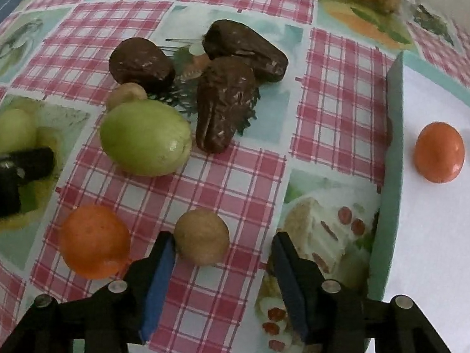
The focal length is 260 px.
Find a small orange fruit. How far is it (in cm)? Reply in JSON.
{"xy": [439, 154], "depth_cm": 11.1}
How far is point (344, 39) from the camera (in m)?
0.176
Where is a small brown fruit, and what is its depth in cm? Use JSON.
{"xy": [200, 231], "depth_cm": 10.7}
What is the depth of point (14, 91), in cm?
16.6
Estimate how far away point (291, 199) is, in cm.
13.4
